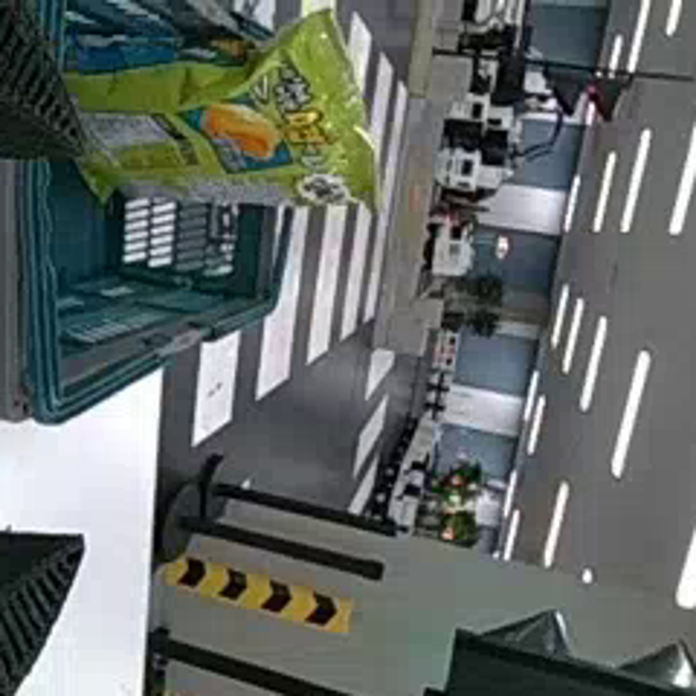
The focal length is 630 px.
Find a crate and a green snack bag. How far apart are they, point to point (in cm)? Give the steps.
Crate: at (4, 294), depth ≈ 23.1 cm
Green snack bag: at (224, 123), depth ≈ 37.0 cm
Difference in the image plane ≈ 12.7 cm
Depth difference = 37.0 - 23.1 = 13.9 cm
Total distance = sqrt(difference in the image plane^2 + depth difference^2) = sqrt(12.7^2 + 13.9^2) = 18.8 cm
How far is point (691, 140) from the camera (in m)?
5.796
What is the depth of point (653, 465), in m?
5.128
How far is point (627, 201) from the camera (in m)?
8.057
